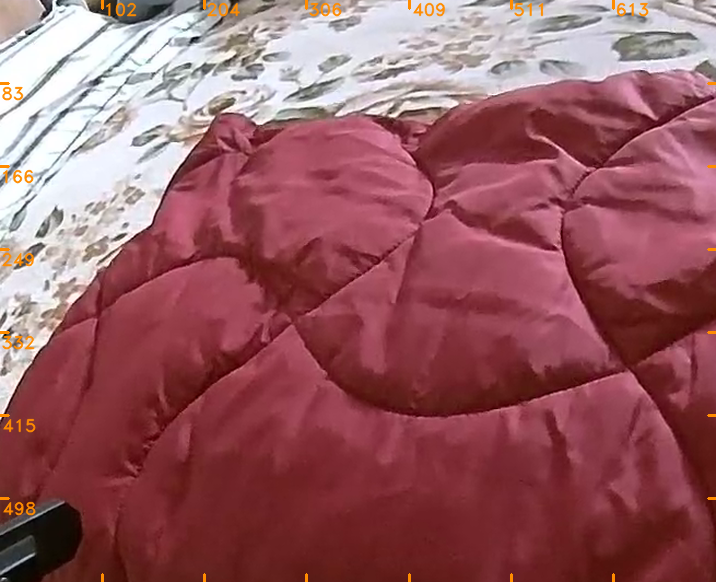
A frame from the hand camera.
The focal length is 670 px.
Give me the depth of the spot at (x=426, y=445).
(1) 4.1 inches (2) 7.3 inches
2
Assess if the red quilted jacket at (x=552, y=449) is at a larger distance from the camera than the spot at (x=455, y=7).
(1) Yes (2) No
2
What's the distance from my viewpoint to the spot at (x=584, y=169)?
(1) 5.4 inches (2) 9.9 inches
2
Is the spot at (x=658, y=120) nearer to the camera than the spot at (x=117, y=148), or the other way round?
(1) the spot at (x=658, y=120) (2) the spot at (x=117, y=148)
1
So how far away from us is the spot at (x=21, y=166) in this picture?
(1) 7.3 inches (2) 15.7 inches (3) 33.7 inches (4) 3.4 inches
3
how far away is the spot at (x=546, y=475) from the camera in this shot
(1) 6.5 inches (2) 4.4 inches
1
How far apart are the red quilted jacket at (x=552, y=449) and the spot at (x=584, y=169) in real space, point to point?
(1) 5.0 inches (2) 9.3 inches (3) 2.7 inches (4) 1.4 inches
1
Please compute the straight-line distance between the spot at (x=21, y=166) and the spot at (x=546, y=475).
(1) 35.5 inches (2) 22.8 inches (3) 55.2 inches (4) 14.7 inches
1
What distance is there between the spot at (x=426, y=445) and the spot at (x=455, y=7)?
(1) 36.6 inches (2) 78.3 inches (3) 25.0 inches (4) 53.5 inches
3
